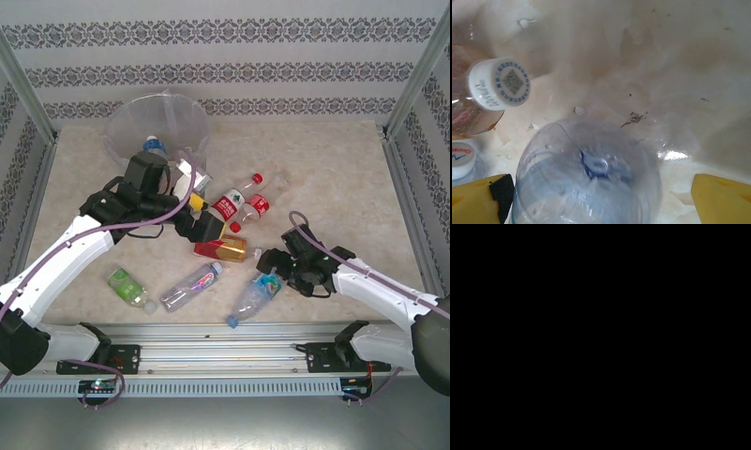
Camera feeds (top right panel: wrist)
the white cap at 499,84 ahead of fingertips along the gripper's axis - 1.0 in
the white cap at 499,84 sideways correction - left: 2.2 in
